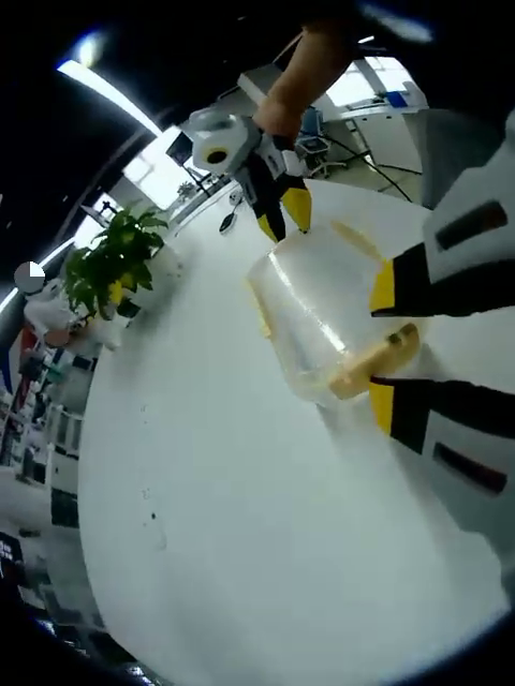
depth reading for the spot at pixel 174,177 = 3776 millimetres
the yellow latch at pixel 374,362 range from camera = 117 millimetres
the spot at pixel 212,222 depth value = 806 millimetres
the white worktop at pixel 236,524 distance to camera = 174 millimetres
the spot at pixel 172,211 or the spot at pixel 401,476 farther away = the spot at pixel 172,211
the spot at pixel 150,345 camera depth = 508 millimetres
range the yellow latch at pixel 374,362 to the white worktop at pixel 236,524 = 201 millimetres
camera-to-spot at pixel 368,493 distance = 133 millimetres
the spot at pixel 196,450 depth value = 254 millimetres
